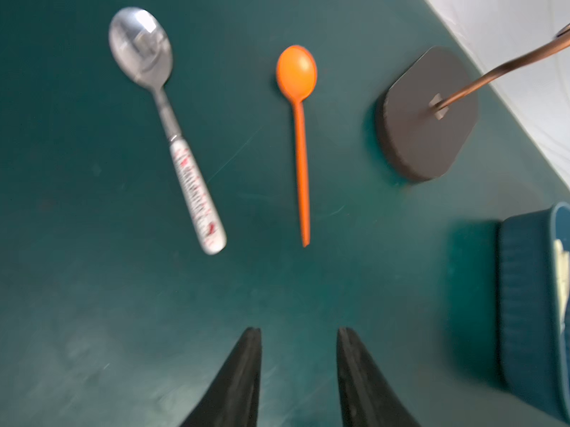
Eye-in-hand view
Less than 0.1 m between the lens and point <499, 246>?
no

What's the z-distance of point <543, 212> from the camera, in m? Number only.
0.275

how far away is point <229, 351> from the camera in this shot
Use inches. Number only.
7.0

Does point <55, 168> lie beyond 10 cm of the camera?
yes

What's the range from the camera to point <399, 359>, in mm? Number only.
229

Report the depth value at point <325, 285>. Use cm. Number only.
21.3

